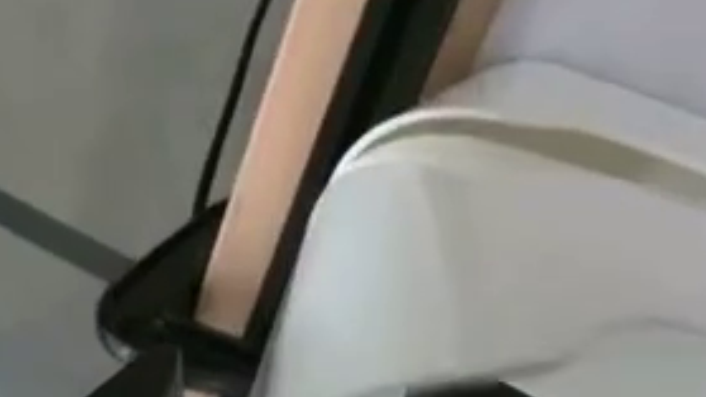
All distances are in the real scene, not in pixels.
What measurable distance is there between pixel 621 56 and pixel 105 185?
4.086 ft

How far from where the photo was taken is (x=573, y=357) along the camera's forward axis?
6.36 inches

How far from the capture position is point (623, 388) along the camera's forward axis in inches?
6.48

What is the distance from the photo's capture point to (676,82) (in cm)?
21.7

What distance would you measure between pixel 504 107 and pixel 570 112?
0.015 m

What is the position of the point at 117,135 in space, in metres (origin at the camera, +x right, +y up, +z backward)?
(-0.390, 0.105, -1.322)

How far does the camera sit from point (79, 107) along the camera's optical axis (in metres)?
1.323

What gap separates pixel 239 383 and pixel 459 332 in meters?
0.116

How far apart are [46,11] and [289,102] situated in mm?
1178

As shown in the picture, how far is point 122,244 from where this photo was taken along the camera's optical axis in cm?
139.6

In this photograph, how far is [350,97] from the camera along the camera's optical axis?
22.6 centimetres

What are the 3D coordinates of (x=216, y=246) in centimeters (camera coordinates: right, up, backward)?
(-4.6, -1.6, -27.0)

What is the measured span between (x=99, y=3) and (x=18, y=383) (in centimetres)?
83.0

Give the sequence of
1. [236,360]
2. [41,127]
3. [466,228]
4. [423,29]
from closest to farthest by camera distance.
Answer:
[466,228] < [423,29] < [236,360] < [41,127]

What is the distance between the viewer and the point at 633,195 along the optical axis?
0.519 feet

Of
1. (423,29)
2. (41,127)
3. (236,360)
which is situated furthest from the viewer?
(41,127)

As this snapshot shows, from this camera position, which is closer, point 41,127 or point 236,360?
point 236,360

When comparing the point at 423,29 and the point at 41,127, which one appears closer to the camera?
the point at 423,29

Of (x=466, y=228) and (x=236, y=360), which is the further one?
(x=236, y=360)

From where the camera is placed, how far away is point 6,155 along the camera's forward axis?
55.25 inches

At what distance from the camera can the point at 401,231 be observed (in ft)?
0.516

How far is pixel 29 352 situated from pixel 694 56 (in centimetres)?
157.2

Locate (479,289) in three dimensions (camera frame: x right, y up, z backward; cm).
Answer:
(2.3, -1.7, -15.9)
